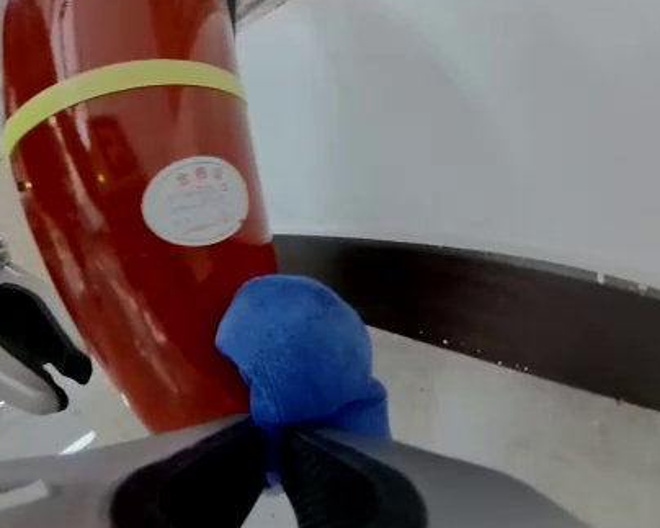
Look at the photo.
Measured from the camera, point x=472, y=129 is 17.0cm away.
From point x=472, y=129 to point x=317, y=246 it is 17.0cm.
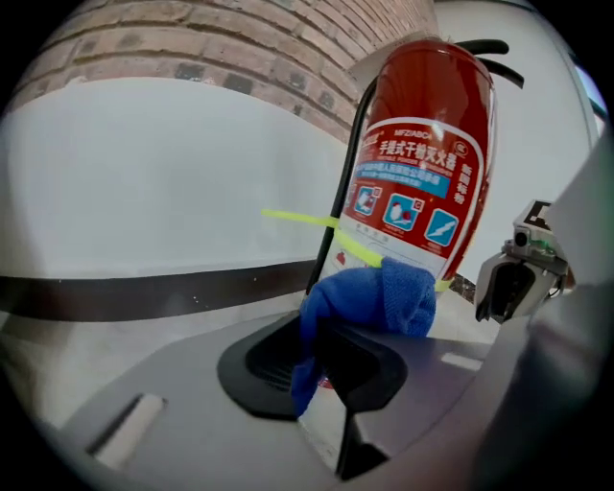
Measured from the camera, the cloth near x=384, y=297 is 7.7cm away.
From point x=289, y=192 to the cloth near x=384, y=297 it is 22.2cm.
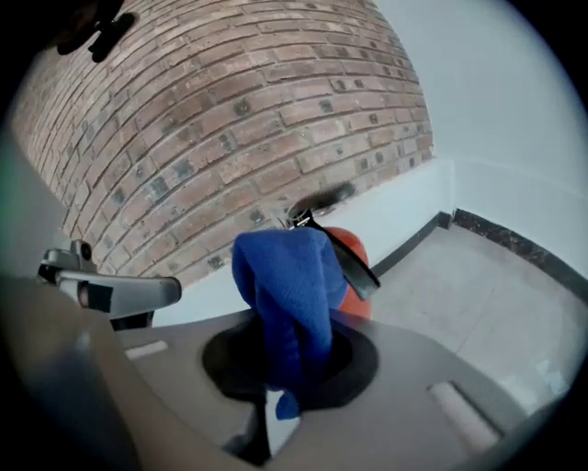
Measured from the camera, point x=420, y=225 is 49.7cm away.
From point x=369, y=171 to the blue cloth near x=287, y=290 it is 46.3cm.
